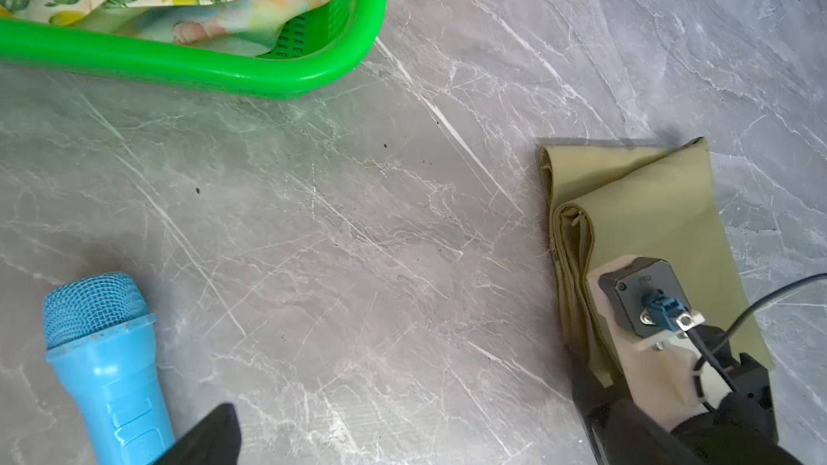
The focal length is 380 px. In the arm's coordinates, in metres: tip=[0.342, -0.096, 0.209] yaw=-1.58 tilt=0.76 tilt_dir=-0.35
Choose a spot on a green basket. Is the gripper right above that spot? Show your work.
Green basket: pixel (29, 39)
Where the gripper would land: (347, 346)
Gap right in the image ≈ -0.156 m
Gap up in the image ≈ 0.136 m
Image right, in the arm's axes = (cos(yaw), sin(yaw)) = (cos(-1.58), sin(-1.58)) = (-0.009, -1.000)
Image up, in the arm's axes = (-sin(yaw), cos(yaw)) = (1.000, -0.009)
Move = gap right * image right + gap up * image up = -0.156 * (-0.009, -1.000) + 0.136 * (1.000, -0.009) = (0.137, 0.155) m
Target = tip + move = (0.342, -0.096) + (0.137, 0.155) = (0.479, 0.059) m
Length of the move = sqrt(0.137^2 + 0.155^2) = 0.207 m
Lined up (within 0.02 m)? 0.207 >= 0.02, so no
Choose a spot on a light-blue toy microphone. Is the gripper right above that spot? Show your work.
Light-blue toy microphone: pixel (96, 316)
Where the gripper would land: (347, 346)
Gap right in the image ≈ -0.136 m
Gap up in the image ≈ 0.023 m
Image right, in the arm's axes = (cos(yaw), sin(yaw)) = (cos(-1.58), sin(-1.58)) = (-0.009, -1.000)
Image up, in the arm's axes = (-sin(yaw), cos(yaw)) = (1.000, -0.009)
Move = gap right * image right + gap up * image up = -0.136 * (-0.009, -1.000) + 0.023 * (1.000, -0.009) = (0.024, 0.136) m
Target = tip + move = (0.342, -0.096) + (0.024, 0.136) = (0.366, 0.040) m
Length of the move = sqrt(0.024^2 + 0.136^2) = 0.138 m
Lined up (within 0.02 m)? 0.138 >= 0.02, so no
